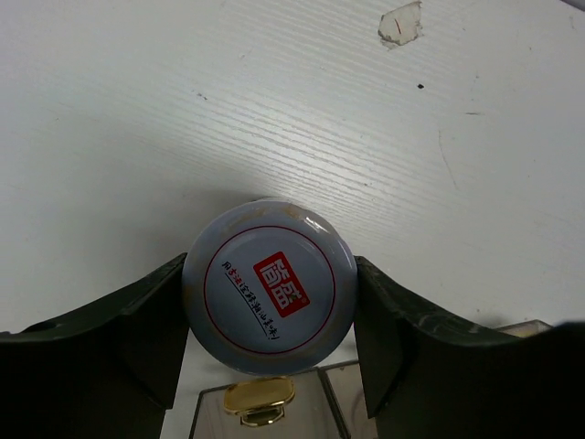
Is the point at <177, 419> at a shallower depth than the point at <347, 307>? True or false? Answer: False.
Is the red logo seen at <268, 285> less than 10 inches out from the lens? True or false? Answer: True.
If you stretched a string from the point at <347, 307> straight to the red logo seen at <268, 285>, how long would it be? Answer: 1.1 inches.
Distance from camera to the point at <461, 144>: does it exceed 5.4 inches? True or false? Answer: True.
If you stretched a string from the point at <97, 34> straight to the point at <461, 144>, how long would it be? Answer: 8.7 inches.
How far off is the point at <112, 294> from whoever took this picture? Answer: 3.9 inches.
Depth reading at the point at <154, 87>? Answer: 7.8 inches.
